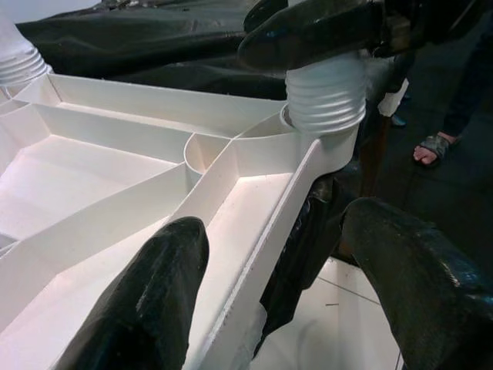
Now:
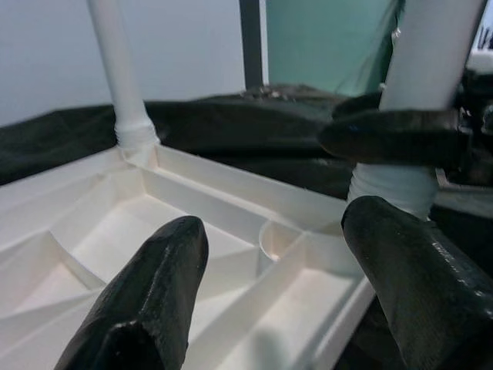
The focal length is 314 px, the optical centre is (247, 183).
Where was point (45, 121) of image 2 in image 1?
out of view
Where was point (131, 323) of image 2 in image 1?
on the gripper
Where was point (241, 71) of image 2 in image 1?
out of view
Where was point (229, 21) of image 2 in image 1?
out of view
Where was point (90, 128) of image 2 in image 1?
out of view
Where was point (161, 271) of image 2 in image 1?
on the gripper
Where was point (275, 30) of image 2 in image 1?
out of view
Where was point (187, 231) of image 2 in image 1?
on the gripper
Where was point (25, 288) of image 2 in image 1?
out of view
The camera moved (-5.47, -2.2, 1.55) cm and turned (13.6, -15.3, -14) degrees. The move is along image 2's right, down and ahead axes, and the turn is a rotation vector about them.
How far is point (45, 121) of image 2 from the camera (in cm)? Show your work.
In image 1: out of view, so can't triangulate
Estimated depth ≈ 45.5 cm
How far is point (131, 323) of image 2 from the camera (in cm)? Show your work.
In image 1: it moves with the camera, so can't triangulate
Estimated depth ≈ 5.7 cm
